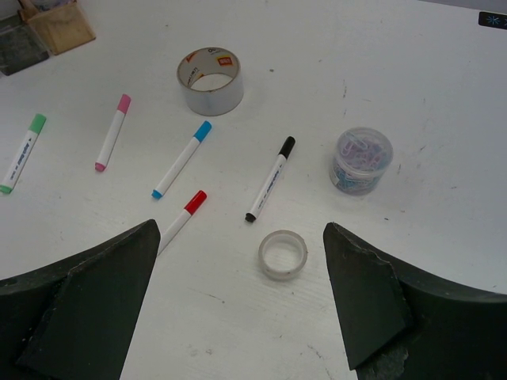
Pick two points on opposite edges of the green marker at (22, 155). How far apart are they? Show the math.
Actual size: about 12.1 cm
Endpoints: (3, 193), (42, 116)
Apparent size = sqrt((42 - 3)^2 + (193 - 116)^2) = 86 px
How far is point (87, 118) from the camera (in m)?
0.441
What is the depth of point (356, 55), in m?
0.458
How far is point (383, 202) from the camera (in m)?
0.357
